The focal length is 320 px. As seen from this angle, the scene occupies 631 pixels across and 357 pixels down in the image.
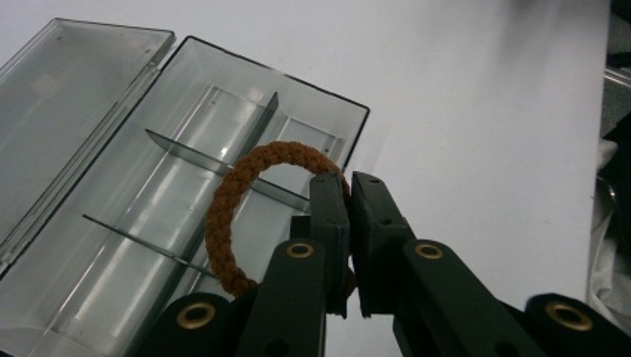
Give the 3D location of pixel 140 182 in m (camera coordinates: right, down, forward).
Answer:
(-0.112, 0.002, 0.207)

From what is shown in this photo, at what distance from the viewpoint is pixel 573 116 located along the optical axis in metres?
0.262

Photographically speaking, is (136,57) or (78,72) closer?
(136,57)

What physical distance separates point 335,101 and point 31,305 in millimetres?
206

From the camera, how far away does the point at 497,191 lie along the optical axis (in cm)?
23.2

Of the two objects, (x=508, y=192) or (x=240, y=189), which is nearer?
(x=240, y=189)

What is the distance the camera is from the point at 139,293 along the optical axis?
18.4cm

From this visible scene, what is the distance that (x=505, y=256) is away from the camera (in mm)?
215

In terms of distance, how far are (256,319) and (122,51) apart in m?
0.223

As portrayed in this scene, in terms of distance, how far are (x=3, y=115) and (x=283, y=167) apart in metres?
0.189

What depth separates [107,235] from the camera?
0.193 m

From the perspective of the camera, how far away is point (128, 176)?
0.203 meters

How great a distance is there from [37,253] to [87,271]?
1.08 inches

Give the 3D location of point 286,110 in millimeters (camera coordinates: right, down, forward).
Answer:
(-21, -48, 229)

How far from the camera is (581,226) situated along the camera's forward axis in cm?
22.7

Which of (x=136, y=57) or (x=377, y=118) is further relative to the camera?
(x=377, y=118)

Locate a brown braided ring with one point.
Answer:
[238, 192]

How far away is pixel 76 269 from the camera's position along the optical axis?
185mm

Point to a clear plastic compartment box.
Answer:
[185,165]
